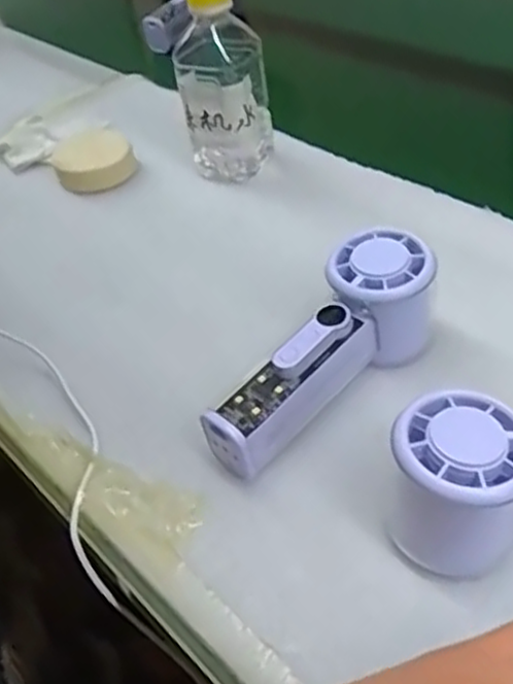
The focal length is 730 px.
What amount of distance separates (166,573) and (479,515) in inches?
5.43

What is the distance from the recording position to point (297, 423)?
1.213 feet

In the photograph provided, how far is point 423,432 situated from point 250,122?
1.078ft

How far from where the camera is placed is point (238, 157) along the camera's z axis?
1.839ft

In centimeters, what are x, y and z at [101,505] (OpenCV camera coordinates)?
(-7.5, 7.8, 36.3)

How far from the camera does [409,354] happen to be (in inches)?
16.12

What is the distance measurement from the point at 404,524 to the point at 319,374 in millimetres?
82

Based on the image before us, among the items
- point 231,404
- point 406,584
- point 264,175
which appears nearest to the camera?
point 406,584

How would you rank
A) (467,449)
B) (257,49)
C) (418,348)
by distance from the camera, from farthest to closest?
(257,49), (418,348), (467,449)

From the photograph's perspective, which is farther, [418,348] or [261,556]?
[418,348]

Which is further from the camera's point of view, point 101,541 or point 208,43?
point 208,43

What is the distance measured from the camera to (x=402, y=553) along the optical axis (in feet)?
1.082

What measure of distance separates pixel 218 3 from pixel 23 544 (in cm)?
62.7

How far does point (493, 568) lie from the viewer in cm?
31.1

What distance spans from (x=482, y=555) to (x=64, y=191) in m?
0.431

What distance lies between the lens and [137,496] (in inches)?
14.39

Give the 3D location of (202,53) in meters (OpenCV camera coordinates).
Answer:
(-0.041, -0.218, 0.541)

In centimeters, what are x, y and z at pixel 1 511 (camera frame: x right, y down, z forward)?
(-27.4, 18.2, 81.6)

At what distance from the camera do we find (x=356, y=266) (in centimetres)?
38.5

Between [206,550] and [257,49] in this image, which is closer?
[206,550]

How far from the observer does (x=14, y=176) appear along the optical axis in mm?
605

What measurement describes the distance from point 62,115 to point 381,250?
402 mm

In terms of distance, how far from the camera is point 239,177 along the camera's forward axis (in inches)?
22.83
